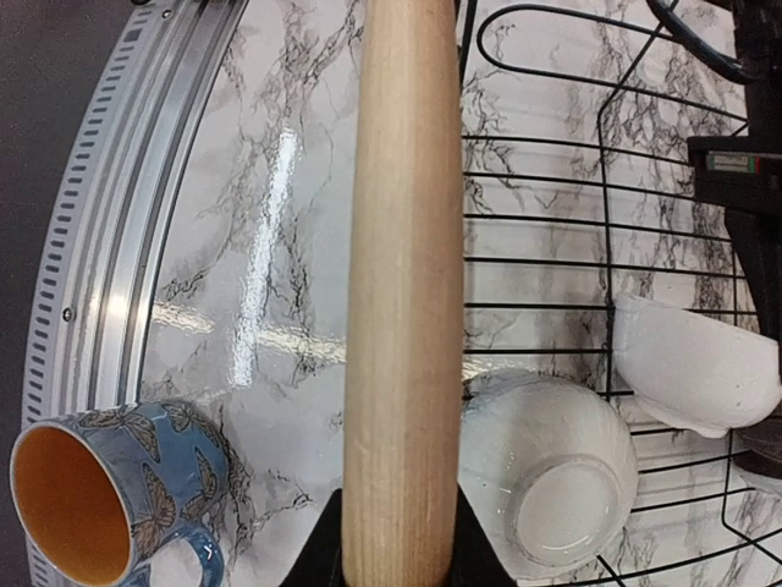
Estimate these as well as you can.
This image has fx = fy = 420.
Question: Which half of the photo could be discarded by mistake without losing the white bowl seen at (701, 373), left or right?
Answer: left

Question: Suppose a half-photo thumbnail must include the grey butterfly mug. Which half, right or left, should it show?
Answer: left

